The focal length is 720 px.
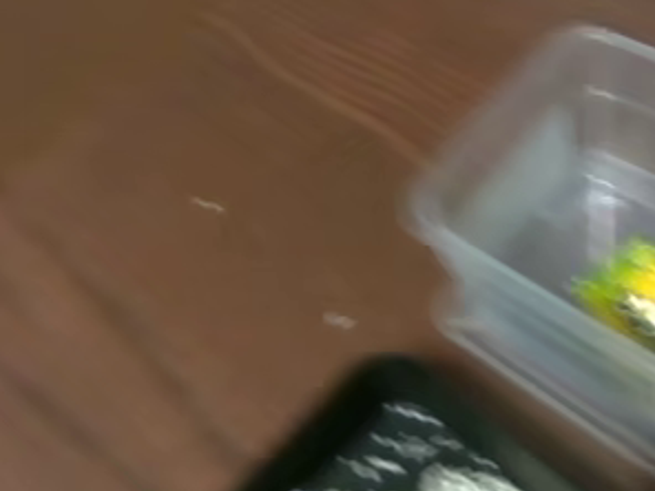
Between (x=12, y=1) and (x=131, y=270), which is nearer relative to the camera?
(x=131, y=270)

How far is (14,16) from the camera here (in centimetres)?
69.0

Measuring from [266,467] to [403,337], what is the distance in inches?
3.91

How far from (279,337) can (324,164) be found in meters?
0.124

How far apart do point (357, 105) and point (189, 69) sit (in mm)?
147

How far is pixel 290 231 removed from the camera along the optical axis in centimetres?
45.3

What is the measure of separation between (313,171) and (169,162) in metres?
0.108

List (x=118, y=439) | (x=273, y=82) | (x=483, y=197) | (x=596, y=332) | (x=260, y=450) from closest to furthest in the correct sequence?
(x=596, y=332)
(x=483, y=197)
(x=260, y=450)
(x=118, y=439)
(x=273, y=82)

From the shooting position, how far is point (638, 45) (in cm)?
31.3

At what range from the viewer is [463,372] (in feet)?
1.180

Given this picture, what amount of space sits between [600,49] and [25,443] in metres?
0.368

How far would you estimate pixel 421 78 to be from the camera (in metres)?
0.493

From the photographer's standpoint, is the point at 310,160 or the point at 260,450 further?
the point at 310,160

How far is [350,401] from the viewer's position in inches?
13.76

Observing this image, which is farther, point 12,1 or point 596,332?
point 12,1

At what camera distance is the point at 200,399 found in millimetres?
405

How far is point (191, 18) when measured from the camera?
61.0 centimetres

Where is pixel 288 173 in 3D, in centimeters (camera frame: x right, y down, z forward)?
(-2.3, -4.6, 48.0)

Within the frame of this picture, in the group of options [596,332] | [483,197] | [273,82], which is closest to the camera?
[596,332]

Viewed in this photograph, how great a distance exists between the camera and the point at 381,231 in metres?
0.430

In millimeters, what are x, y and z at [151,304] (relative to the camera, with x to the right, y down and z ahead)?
(-102, 36, 455)

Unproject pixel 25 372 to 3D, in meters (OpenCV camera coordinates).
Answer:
(-0.173, 0.075, 0.457)

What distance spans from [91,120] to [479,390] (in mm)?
368
